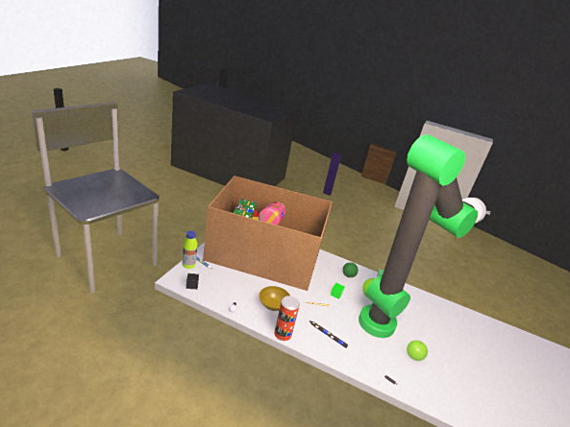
(1) Is it the case that the can @ [286, 318] is closer to the camera than the jar @ [273, 213]? Return JSON.
Solution: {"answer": true}
(2) Range to the bowl @ [272, 296]? I need it in centimetres. Return JSON.
Solution: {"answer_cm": 132}
(3) Estimate the real-world distance between the bottle @ [189, 250] and the bowl @ [272, 296]. I need it in centimetres. Return JSON.
Solution: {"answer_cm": 31}
(4) How long would a straight line from the can @ [286, 318] to the surface at [292, 392] be? I need it in centimetres. Return JSON.
Solution: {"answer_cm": 88}
(5) How far is the surface at [273, 303] from me, looking through this camera? I need it in centimetres. Return JSON.
Solution: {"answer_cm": 130}
(6) the surface at [292, 392] or the surface at [190, 250] nearer to camera
Return JSON.
Solution: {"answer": "surface at [190, 250]"}
(7) Please verify whether the lens is less than 700 cm from the surface at [336, 250]. Return JSON.
Solution: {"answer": true}
